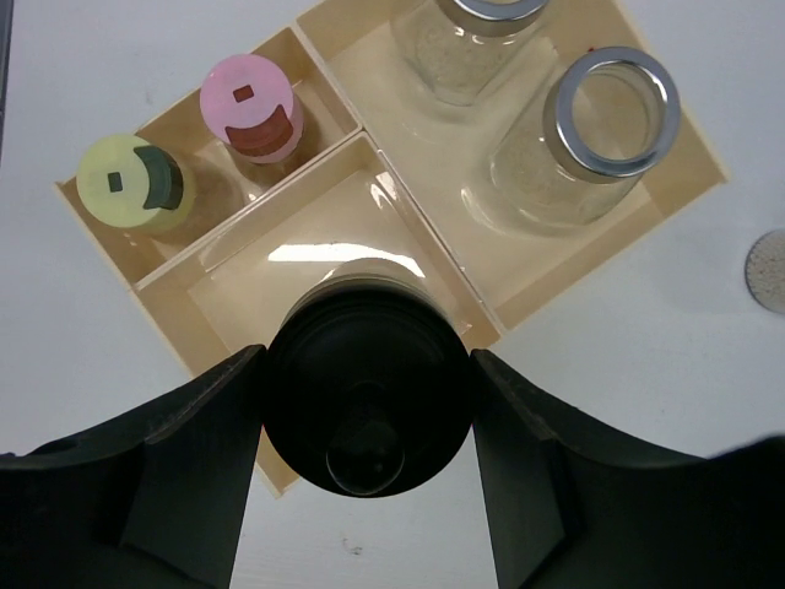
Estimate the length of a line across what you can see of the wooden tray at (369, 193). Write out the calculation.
Real size ≈ 21.4 cm
Opposite edges: (290, 28), (501, 334)
Size in the image = √((501 − 290)² + (334 − 28)²) = 372 px
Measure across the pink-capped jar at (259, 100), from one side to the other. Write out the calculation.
Real size ≈ 4.4 cm
Opposite edges: (228, 143), (281, 71)
Size in the image = √((281 − 228)² + (143 − 71)²) = 89 px
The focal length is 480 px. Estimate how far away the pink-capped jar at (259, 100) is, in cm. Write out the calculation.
Distance = focal length × real size / size in the image = 480 × 4.4 / 89 = 23.7 cm
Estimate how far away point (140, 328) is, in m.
0.346
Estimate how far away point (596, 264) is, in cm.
30.1
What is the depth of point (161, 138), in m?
0.289
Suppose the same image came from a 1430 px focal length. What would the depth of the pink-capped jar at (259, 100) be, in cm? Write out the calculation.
Distance = focal length × real size / size in the image = 1430 × 4.4 / 89 = 70.7 cm
